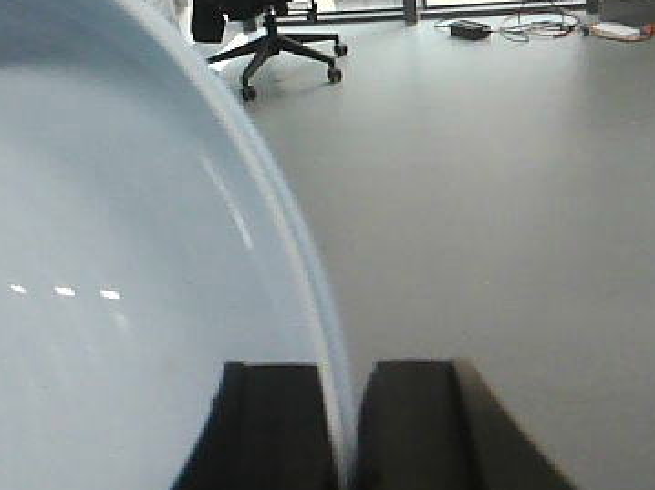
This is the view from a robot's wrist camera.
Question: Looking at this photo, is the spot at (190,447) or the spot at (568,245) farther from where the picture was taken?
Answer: spot at (568,245)

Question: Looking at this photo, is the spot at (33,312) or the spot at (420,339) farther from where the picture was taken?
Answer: spot at (420,339)

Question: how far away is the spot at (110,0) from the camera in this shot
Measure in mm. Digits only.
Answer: 141

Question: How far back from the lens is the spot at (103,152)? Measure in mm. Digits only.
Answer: 159

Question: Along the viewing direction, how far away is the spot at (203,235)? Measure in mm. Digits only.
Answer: 151

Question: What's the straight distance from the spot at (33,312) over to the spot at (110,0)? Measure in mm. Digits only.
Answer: 58

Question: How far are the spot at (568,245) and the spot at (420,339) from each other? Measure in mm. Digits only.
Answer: 488

